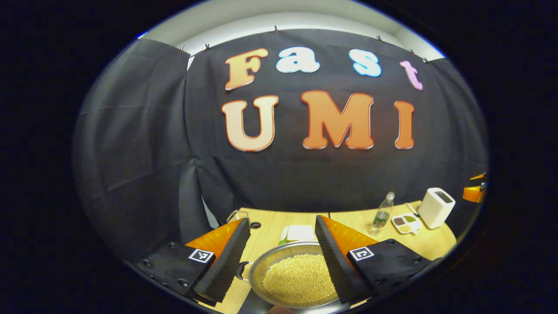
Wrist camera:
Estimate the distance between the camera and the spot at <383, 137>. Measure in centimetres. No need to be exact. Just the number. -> 43
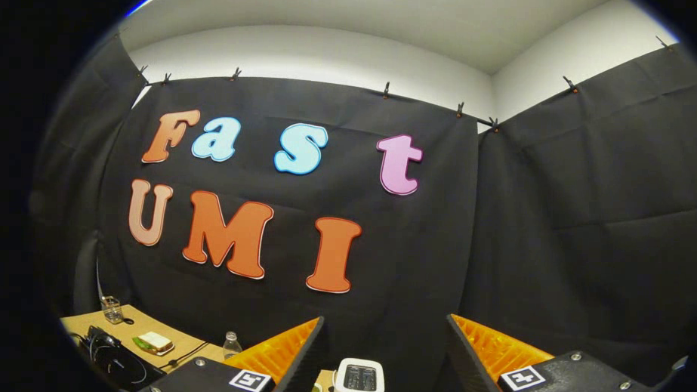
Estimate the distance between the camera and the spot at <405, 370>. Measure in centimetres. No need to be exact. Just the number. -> 69
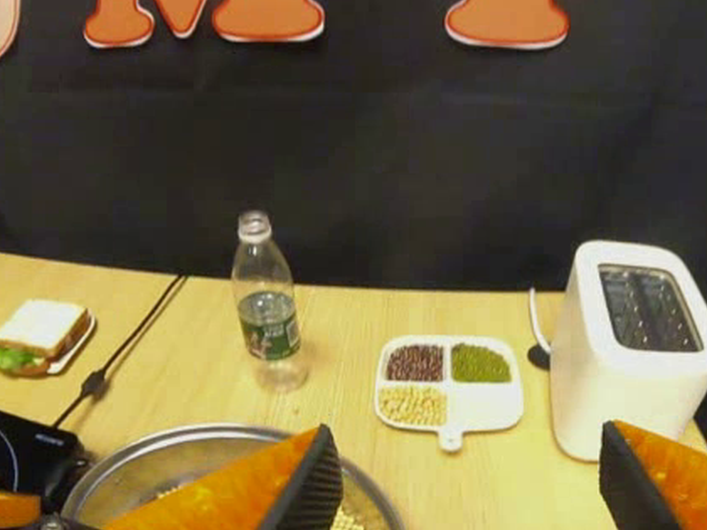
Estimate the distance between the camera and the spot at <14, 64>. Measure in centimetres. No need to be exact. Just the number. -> 68
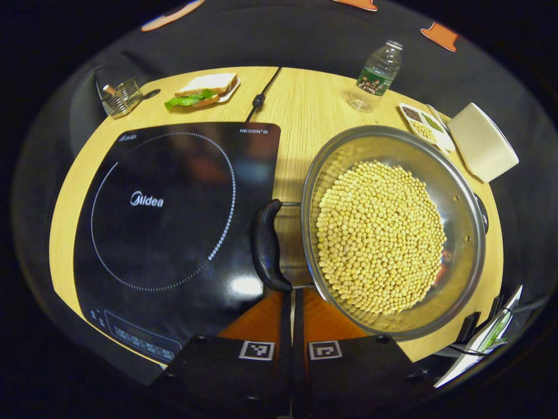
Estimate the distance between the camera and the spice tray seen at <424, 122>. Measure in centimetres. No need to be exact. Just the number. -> 31
